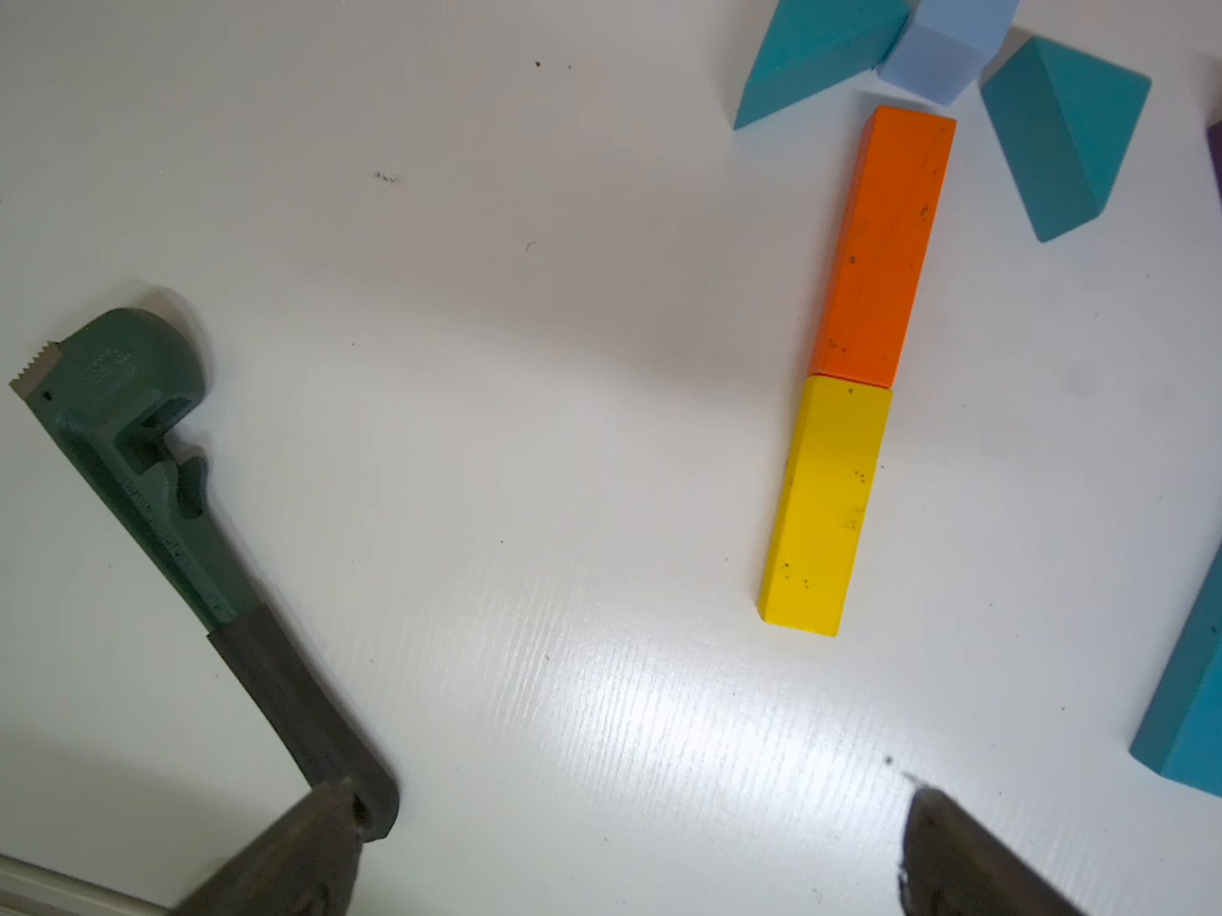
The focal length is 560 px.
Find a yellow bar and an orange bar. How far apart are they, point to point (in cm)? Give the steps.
Yellow bar: at (843, 412), depth ≈ 20.8 cm
Orange bar: at (905, 151), depth ≈ 19.8 cm
Offset across the image ≈ 8.7 cm
Depth offset = 20.8 − 19.8 = 1.0 cm
Distance = √(offset across the image² + depth offset²) = √(8.7² + 1.0²) = 8.8 cm
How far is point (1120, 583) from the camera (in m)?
0.22
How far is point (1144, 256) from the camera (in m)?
0.21
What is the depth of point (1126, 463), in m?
0.22
